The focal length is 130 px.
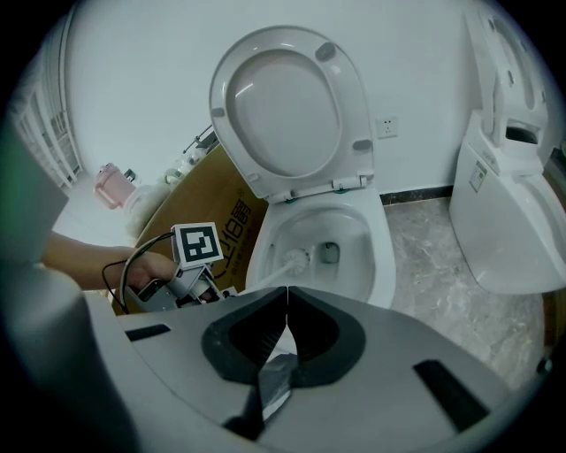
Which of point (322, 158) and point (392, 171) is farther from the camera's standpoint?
point (392, 171)

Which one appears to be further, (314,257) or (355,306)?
(314,257)

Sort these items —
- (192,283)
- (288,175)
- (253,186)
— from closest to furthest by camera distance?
(192,283)
(288,175)
(253,186)

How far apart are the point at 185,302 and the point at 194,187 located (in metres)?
0.313

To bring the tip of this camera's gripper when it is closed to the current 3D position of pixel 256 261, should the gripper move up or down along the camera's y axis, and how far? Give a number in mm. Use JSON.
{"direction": "down", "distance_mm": 56}

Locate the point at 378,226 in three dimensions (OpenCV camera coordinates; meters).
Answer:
(0.208, 0.008, 0.260)

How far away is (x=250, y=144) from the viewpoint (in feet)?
1.036

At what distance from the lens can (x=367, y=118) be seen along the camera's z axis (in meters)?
0.198

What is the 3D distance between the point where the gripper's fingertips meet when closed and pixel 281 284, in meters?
0.314

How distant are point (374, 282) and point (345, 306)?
0.647 feet

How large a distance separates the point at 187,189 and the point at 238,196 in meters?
0.198

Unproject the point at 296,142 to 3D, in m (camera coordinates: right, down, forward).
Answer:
(0.028, -0.194, 0.290)

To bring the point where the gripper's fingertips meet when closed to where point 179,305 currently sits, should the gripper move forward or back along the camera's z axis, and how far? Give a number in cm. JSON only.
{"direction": "forward", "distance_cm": 3.5}

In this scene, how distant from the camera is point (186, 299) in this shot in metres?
0.151

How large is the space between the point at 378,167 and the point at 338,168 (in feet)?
1.256

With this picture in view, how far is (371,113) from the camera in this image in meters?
0.351

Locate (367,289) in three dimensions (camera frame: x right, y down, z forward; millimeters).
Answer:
(179, 145, 246)

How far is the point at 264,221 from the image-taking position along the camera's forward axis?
44.9 centimetres

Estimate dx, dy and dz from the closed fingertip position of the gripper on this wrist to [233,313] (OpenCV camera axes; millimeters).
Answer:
(-22, -2, -43)

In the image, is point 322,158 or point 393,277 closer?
point 393,277

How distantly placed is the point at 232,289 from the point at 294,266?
0.206m

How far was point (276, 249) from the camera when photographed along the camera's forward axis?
1.426ft

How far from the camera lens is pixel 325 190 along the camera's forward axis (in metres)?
0.374

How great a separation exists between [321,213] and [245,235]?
0.968 ft

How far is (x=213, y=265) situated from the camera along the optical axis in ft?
1.211

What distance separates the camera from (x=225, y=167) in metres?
0.443

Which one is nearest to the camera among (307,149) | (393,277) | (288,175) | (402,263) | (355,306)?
(355,306)
